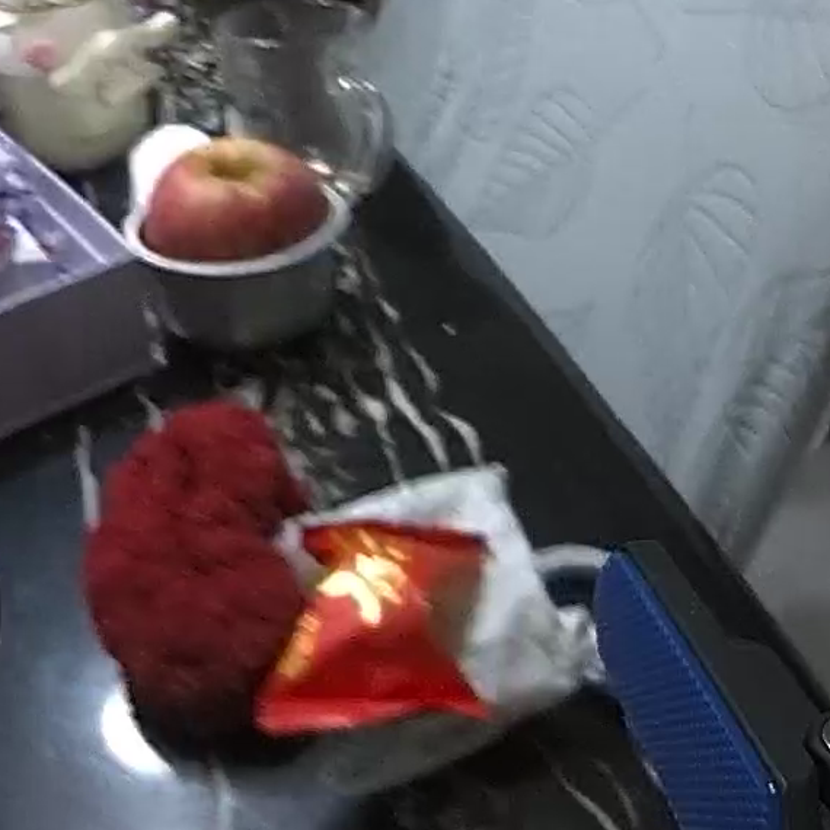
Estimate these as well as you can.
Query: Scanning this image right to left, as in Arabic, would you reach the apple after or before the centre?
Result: After.
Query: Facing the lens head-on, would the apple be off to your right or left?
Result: Right.
